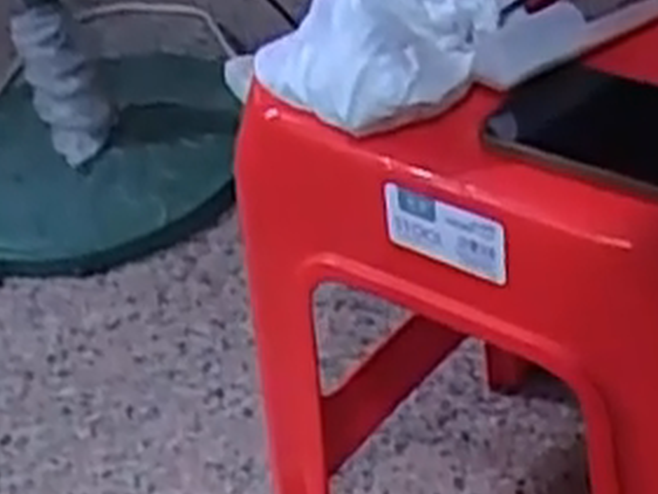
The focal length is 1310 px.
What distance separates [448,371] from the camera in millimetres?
1170

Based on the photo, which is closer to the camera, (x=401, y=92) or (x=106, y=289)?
(x=401, y=92)

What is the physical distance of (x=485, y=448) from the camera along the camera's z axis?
112.2cm

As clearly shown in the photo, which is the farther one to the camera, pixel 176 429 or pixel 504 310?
pixel 176 429

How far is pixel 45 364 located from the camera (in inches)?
51.05

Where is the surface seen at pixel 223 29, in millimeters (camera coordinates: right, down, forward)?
(-134, -278, 1690)

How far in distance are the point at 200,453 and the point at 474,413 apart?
0.24 meters

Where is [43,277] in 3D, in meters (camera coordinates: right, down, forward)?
(-0.295, 0.031, 1.392)

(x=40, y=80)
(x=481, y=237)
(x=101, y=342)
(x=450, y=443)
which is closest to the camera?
(x=481, y=237)

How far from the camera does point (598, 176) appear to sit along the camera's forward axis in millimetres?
570

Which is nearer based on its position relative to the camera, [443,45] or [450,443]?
[443,45]

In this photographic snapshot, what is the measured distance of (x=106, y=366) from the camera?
50.15 inches

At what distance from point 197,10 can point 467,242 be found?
1182mm

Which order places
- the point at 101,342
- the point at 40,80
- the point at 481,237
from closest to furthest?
the point at 481,237 → the point at 101,342 → the point at 40,80

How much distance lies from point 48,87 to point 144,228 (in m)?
0.20

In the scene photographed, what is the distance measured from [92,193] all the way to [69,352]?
179 millimetres

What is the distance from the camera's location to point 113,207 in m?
1.38

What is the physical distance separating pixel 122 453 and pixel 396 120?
65.1 centimetres

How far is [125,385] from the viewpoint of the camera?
4.094 feet

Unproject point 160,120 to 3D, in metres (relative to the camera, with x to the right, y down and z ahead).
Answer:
(-0.191, -0.144, 1.517)

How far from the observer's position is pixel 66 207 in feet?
4.54

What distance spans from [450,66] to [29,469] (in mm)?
711

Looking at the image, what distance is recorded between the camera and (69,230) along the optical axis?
4.523ft
